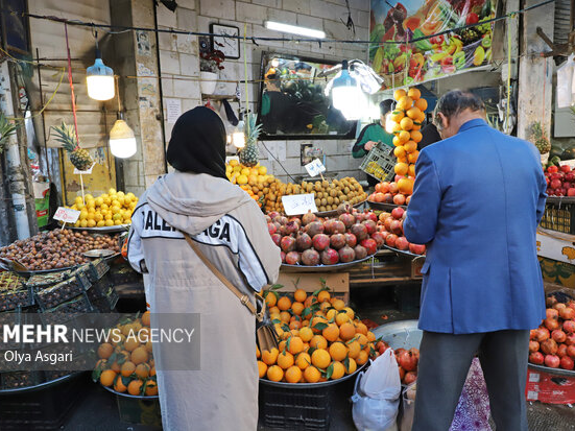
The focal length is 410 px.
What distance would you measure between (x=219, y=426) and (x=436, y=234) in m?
1.29

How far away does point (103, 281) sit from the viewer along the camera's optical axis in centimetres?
312

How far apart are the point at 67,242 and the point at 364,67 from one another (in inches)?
157

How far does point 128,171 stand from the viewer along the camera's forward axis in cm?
630

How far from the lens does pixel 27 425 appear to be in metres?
2.68

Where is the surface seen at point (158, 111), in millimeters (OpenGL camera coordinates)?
(-1920, 1549, -6136)

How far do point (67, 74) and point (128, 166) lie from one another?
4.81 feet

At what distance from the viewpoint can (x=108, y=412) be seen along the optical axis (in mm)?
2919

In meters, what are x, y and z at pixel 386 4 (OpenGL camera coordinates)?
(1.96, 4.16, -8.10)

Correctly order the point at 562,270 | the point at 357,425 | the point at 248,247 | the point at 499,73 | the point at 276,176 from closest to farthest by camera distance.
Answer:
the point at 248,247
the point at 357,425
the point at 562,270
the point at 499,73
the point at 276,176

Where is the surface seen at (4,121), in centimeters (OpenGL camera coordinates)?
(-288, 96, -423)

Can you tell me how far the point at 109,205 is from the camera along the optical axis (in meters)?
4.83

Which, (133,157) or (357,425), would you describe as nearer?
(357,425)

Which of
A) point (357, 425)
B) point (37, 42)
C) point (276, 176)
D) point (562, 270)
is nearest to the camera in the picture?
point (357, 425)

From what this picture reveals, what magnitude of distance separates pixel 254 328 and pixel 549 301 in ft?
8.32

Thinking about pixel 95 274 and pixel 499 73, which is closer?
pixel 95 274

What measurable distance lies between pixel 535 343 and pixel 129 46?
235 inches

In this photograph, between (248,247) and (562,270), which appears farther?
(562,270)

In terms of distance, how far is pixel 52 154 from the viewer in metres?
5.65

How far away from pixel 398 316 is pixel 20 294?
3321mm

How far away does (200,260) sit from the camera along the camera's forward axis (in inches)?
67.2

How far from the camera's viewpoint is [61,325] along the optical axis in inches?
102

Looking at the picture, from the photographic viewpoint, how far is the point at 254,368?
1867mm
